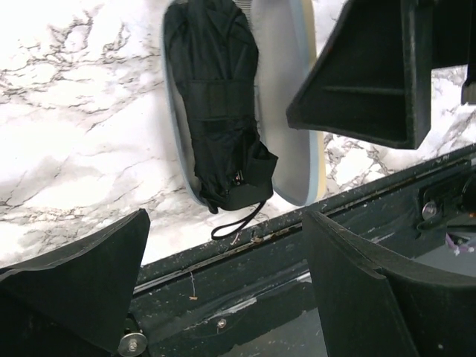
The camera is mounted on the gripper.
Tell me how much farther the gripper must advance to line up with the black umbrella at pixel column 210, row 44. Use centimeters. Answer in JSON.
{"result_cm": 13}
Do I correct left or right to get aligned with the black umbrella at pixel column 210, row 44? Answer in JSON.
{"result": "left"}
